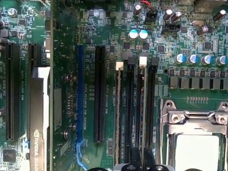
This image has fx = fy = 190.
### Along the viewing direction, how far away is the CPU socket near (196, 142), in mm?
178 mm.

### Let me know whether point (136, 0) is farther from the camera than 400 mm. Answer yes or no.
No.

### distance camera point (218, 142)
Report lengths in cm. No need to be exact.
18 cm.

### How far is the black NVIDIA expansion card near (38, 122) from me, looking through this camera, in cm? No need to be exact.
12 cm.

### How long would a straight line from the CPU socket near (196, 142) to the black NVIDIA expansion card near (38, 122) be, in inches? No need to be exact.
6 in.

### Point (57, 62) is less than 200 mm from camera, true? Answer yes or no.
Yes.

